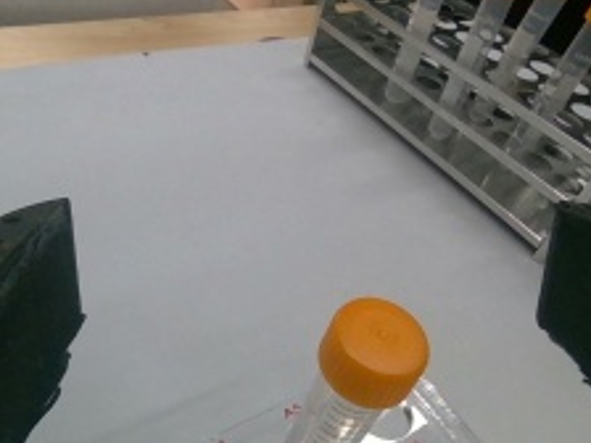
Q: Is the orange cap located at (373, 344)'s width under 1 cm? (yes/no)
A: No
